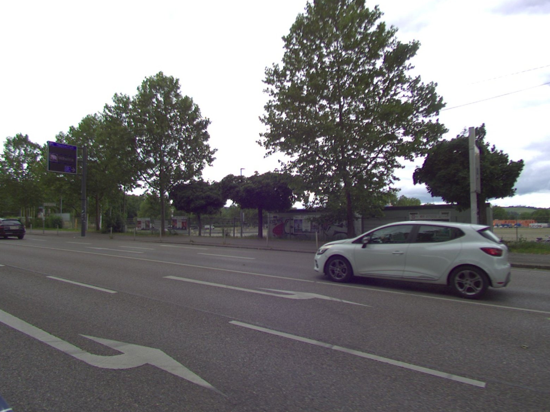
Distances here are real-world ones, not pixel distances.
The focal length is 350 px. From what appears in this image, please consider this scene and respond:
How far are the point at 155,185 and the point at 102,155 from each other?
36.9 feet

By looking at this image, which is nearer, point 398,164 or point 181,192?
point 398,164

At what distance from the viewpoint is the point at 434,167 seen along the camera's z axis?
58.2 feet

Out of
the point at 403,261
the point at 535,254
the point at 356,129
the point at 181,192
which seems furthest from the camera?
the point at 181,192

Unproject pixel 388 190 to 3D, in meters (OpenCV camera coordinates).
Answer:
(6.62, -0.91, 21.09)

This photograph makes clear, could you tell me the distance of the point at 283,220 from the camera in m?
24.3

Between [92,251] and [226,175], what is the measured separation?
11.6m

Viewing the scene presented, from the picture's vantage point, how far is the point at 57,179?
33064 millimetres

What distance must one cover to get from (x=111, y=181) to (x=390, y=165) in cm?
2348

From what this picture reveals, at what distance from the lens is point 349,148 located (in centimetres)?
2022

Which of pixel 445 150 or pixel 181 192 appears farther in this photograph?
pixel 181 192

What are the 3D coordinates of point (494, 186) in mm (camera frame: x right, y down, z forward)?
(10047, -868, 16729)

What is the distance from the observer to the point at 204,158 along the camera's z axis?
107 ft

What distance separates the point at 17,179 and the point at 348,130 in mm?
44852

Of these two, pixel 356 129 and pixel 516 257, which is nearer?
pixel 516 257

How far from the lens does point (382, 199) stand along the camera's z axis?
2047 cm

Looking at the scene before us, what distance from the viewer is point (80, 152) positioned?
33253mm

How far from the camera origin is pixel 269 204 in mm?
23044

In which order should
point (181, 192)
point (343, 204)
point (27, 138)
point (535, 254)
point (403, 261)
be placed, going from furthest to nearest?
1. point (27, 138)
2. point (181, 192)
3. point (343, 204)
4. point (403, 261)
5. point (535, 254)

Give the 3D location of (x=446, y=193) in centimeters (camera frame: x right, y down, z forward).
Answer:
(817, -56, 1734)

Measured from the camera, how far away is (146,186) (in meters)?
31.9

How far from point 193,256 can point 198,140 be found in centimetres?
1857

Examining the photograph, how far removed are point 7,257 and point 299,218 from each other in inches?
640
